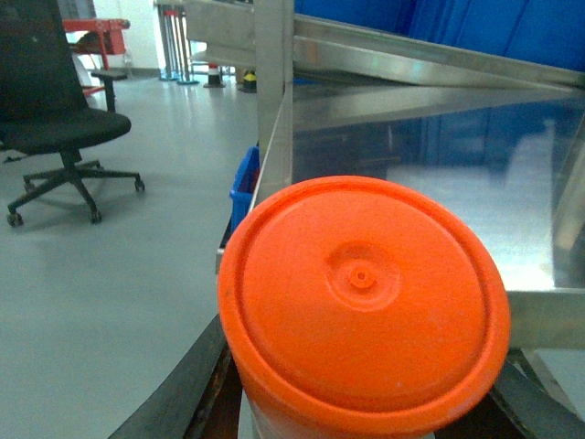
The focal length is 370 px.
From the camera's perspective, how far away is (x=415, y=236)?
0.216 ft

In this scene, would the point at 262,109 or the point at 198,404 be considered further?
the point at 262,109

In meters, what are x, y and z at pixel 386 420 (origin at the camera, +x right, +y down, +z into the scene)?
(0.014, 0.030, 0.057)

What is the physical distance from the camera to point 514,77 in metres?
0.689

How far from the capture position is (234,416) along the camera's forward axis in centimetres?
8.1

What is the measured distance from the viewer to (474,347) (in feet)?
0.200

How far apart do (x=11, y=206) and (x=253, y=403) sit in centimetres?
213.5

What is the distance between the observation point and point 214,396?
6.6 centimetres

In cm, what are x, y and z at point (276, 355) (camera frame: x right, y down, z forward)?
(-0.4, 2.1, 6.1)

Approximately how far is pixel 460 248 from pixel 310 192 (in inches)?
1.14

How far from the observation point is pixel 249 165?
3.578ft

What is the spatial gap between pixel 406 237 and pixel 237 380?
0.045m

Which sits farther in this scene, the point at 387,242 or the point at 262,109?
the point at 262,109

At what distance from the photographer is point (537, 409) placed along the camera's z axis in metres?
0.062

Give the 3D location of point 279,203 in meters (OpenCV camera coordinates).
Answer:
(-0.004, -0.004, 0.069)

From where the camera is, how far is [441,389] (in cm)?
5.9

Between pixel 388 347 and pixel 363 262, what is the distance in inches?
0.58

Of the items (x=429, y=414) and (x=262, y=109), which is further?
(x=262, y=109)

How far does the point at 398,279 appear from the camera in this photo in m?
0.064

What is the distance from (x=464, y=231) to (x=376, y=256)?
1.8 centimetres

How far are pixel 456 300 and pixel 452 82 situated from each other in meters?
0.730
